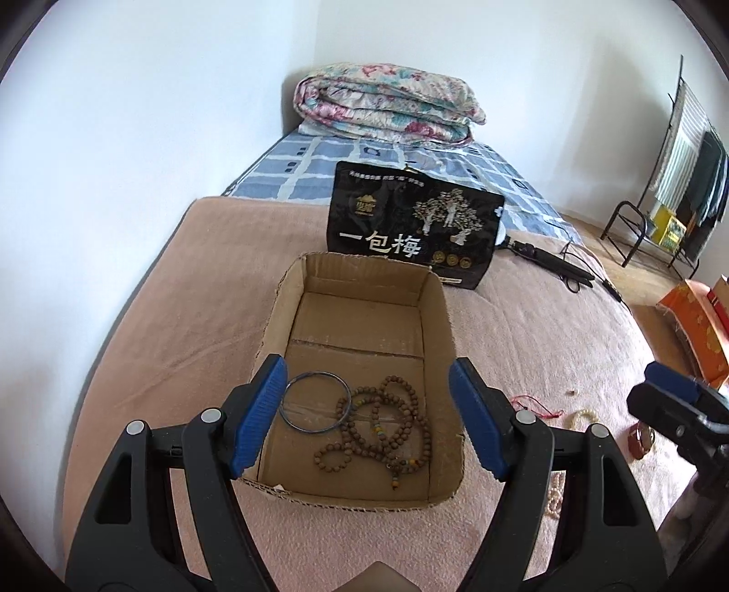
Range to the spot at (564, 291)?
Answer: Around 45 cm
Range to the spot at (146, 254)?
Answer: Around 35 cm
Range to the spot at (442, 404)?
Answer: Around 24 cm
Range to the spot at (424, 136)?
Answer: Around 97 cm
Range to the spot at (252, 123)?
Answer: Around 65 cm
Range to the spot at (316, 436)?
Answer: Around 23 cm
